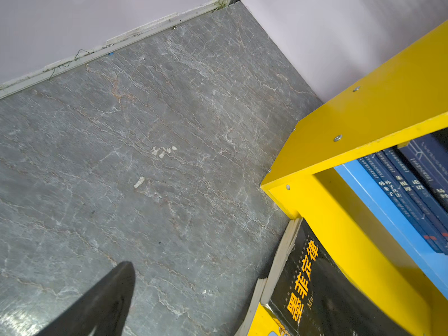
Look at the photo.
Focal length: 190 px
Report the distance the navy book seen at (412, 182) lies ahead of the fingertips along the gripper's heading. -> 120 millimetres
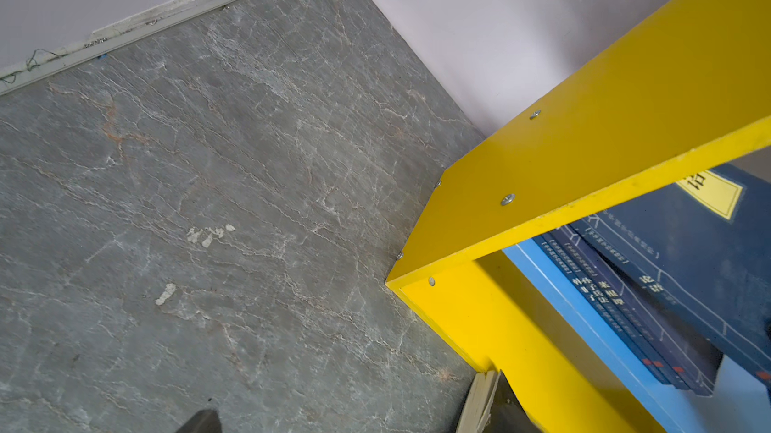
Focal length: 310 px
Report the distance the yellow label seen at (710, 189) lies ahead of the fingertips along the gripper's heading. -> 179 millimetres
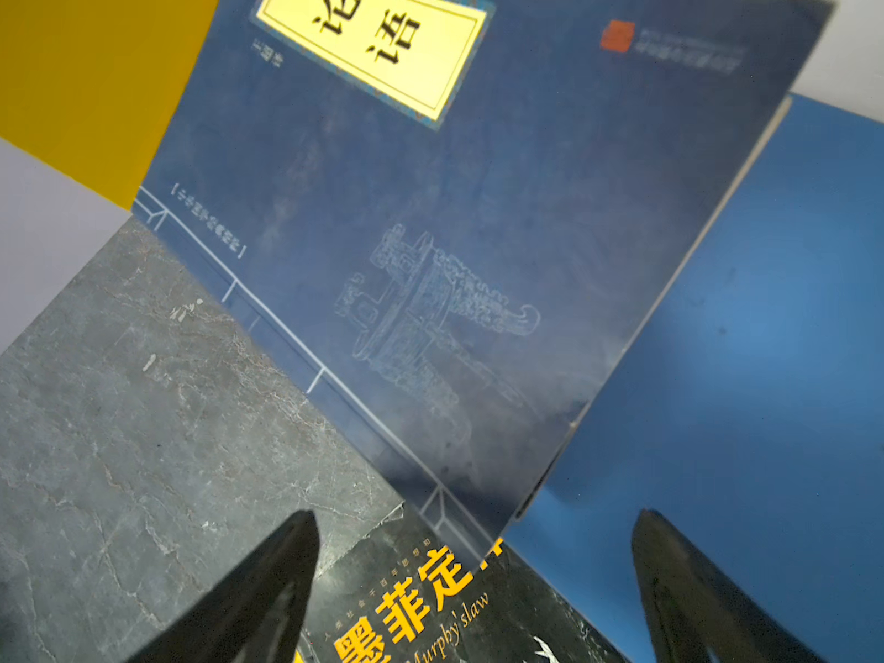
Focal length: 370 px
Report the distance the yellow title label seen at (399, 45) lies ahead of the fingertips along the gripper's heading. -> 83 millimetres
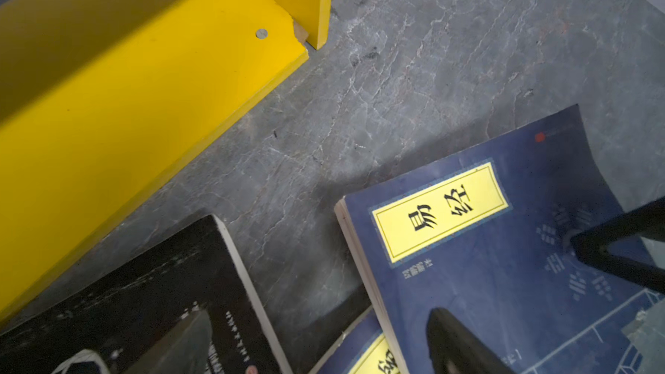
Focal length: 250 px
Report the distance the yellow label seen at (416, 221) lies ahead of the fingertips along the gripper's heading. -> 66 millimetres
